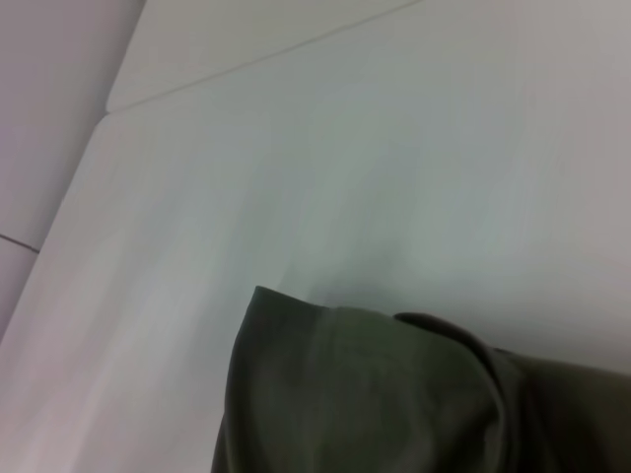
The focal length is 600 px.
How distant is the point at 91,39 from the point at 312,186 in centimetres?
55.5

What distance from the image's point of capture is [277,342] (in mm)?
338

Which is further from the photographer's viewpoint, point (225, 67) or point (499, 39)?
point (225, 67)

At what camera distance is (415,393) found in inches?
10.00

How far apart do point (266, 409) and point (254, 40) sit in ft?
1.345

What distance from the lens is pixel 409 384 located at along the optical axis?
0.847 feet

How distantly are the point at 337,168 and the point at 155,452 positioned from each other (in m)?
0.248

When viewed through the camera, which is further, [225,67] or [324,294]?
[225,67]

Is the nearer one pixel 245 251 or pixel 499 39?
pixel 499 39

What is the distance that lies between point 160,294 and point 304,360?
0.253 meters

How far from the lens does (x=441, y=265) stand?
34.4 cm

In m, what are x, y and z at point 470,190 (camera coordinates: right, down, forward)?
(0.088, -0.029, 0.352)

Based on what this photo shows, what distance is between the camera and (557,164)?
0.321m

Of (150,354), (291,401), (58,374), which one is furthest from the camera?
(58,374)

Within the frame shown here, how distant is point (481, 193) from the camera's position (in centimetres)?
34.6

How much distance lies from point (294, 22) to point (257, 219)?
210 millimetres

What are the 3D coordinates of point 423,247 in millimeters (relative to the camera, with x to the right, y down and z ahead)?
(61, 5, 358)

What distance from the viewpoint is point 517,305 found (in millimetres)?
303

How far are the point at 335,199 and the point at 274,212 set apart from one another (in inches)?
2.54

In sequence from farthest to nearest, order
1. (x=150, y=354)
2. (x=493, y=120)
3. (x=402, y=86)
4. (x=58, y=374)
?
(x=58, y=374) > (x=150, y=354) > (x=402, y=86) > (x=493, y=120)

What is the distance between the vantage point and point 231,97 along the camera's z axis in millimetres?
595

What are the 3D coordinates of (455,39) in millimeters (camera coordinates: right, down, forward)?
(92, -137, 411)

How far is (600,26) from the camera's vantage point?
0.337 metres
